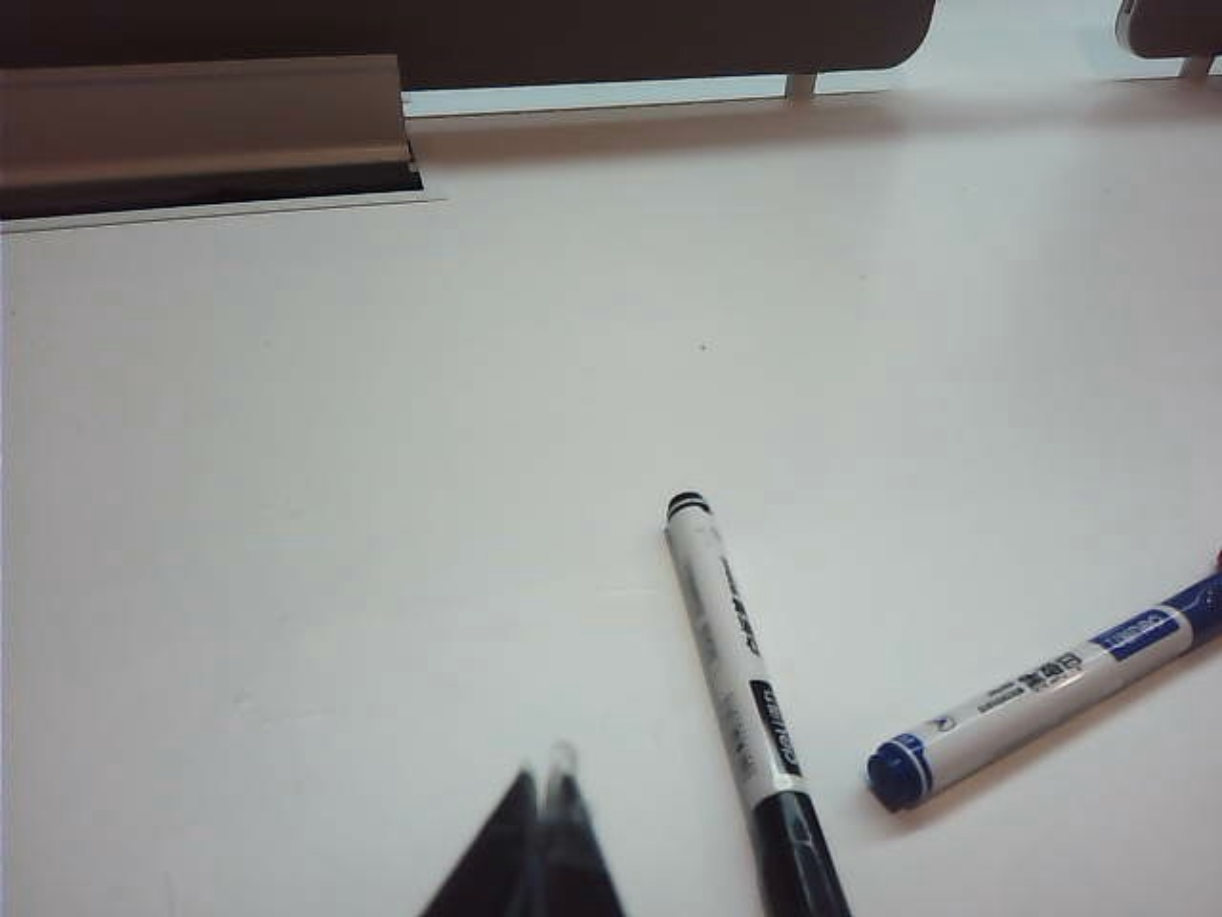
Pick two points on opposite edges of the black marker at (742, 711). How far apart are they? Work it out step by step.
Physical size ≈ 1.6 cm
Opposite edges: (718, 720), (776, 700)
Size in pixels = √((776 − 718)² + (720 − 700)²) = 61 px
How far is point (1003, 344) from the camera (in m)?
0.407
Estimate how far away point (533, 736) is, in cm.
23.3
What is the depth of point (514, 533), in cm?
29.6
